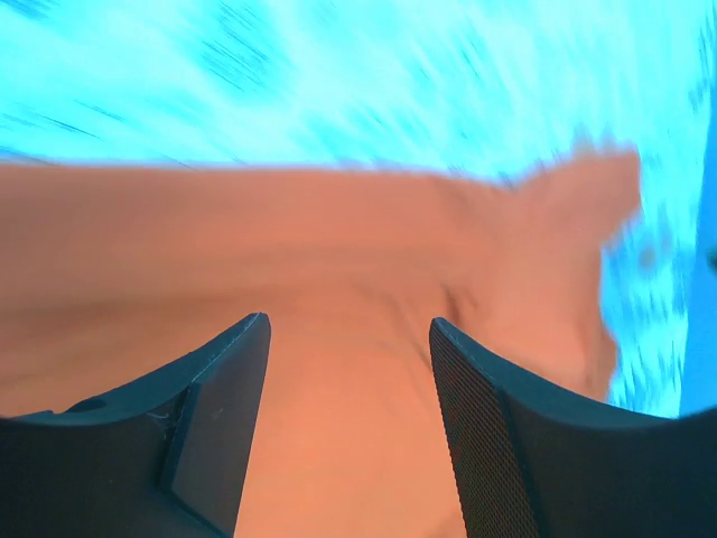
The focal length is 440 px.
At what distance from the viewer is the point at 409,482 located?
0.338m

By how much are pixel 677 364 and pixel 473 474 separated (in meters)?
0.588

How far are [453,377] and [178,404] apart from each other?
0.066m

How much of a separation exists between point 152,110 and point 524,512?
0.232 meters

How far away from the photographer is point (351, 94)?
0.903ft

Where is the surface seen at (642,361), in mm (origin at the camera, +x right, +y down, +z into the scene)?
(335, 101, 497)

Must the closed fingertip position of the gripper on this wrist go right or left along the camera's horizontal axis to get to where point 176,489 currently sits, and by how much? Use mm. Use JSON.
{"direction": "left", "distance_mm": 29}

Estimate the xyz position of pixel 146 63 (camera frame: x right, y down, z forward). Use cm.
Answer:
(-10.2, -10.5, 21.7)

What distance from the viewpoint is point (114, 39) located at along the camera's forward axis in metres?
0.209

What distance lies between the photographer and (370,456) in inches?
12.45

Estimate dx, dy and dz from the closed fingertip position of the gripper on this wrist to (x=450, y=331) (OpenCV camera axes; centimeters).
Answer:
(3.1, -0.1, -2.2)

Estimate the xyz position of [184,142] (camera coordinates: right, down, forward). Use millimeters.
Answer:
(-87, -68, 230)

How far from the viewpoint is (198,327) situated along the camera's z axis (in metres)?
0.241

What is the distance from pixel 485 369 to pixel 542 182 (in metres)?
0.319

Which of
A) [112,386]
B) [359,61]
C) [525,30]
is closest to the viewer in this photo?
[112,386]

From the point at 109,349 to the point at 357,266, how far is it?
0.147 meters

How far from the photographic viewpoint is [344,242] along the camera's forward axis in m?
0.276

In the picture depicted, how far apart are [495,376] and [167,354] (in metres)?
0.194

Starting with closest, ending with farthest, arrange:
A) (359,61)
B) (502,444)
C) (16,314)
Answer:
(502,444), (16,314), (359,61)

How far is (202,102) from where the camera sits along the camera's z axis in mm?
232

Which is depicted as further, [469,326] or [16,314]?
[469,326]

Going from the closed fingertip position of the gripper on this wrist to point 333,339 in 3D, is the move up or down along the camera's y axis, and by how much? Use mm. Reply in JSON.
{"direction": "down", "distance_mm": 25}

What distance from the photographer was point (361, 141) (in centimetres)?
28.2

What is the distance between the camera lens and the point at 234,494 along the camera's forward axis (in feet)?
0.366

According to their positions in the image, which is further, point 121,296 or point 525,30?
point 525,30

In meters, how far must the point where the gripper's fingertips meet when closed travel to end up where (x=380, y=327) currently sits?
0.159
